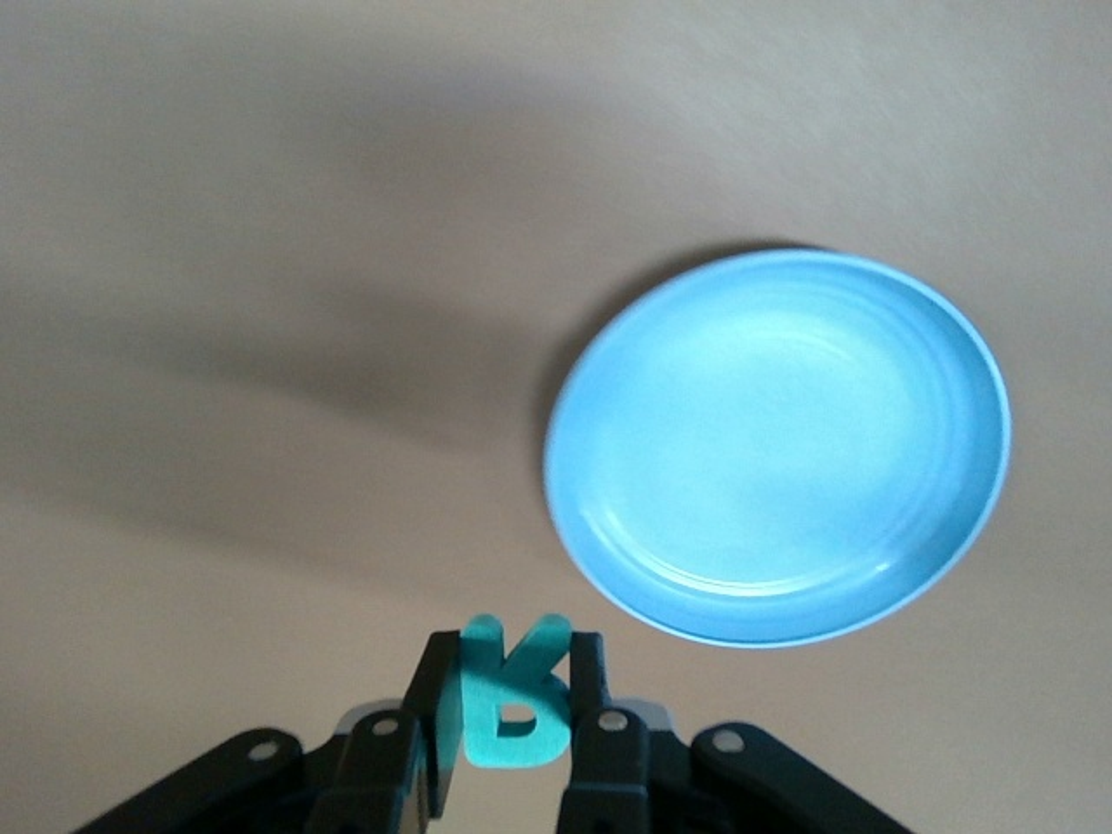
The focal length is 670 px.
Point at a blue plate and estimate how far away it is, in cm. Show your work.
Location: (777, 443)
Opposite edges: (546, 448), (1008, 448)
Apparent size = 1008 - 546 = 462 px
Actual size ≈ 19.6 cm
Distance from the camera = focal length × actual size / apparent size = 670 × 19.6 / 462 = 28.4 cm
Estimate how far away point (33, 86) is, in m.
0.266
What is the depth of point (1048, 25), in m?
0.238
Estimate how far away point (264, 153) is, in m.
0.272
